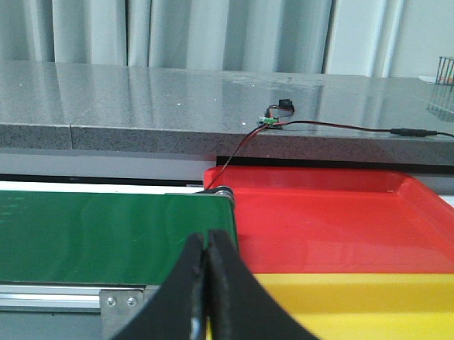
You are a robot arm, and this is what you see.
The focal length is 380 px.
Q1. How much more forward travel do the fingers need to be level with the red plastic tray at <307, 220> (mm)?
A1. roughly 362mm

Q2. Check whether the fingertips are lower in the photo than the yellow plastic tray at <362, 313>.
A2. no

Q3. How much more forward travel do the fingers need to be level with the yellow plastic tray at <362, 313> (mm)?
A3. roughly 189mm

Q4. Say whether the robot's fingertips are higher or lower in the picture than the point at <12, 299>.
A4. higher

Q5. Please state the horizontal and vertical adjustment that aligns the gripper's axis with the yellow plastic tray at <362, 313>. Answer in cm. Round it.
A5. right: 14cm, then down: 19cm

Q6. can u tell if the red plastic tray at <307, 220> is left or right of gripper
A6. right

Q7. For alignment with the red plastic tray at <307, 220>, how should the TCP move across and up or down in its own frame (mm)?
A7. right: 135mm, then down: 192mm

